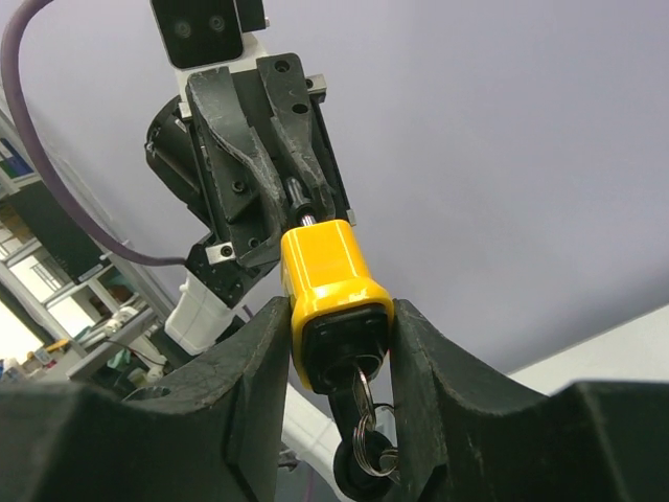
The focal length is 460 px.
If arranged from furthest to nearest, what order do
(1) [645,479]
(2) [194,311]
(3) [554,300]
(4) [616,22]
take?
(3) [554,300] → (4) [616,22] → (2) [194,311] → (1) [645,479]

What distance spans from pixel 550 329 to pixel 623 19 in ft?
1.616

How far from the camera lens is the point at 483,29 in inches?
24.17

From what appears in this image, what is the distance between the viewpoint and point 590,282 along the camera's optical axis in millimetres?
748

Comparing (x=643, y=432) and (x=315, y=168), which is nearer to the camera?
(x=643, y=432)

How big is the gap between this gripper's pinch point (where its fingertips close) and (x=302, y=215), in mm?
35

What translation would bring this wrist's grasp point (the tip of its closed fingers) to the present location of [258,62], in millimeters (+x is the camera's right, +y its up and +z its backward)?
(-40, 113, -79)

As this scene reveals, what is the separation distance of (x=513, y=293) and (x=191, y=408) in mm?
780

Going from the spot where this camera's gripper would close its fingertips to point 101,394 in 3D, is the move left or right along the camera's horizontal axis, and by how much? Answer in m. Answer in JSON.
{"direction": "left", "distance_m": 0.022}

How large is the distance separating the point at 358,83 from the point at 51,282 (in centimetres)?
270.2

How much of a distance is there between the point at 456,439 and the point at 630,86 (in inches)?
29.36

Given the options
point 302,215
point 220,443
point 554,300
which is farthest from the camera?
point 554,300

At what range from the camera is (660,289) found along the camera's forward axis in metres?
0.744

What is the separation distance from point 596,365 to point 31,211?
1029 mm

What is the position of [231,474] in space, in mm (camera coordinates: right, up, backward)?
(-16, -34, -69)

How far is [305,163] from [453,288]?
0.637 metres

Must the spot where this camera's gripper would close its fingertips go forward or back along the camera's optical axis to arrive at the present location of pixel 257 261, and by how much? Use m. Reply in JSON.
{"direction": "forward", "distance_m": 0.065}

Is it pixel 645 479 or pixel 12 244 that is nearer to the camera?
pixel 645 479

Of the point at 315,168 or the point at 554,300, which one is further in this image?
the point at 554,300

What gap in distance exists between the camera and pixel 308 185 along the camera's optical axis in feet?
0.549

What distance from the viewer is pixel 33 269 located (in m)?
2.667

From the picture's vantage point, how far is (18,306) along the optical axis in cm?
273.0

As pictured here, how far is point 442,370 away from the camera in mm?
84

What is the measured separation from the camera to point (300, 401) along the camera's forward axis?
56.4 cm

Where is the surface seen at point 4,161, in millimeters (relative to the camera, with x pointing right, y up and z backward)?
(-1778, 483, -2481)

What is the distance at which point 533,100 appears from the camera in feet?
2.113

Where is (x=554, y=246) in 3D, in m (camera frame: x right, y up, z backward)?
(0.360, 0.008, -0.728)
